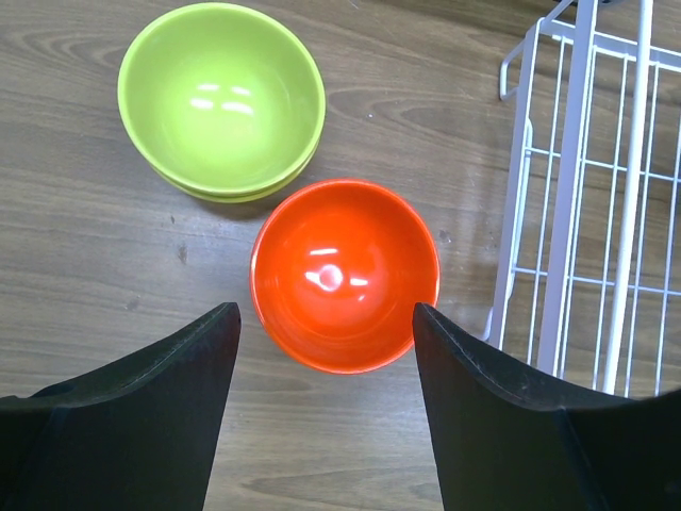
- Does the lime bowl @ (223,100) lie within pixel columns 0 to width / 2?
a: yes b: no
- a: yes
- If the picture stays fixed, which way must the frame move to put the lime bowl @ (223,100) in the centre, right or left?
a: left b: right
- a: left
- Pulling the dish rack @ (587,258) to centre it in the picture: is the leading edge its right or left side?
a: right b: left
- b: left
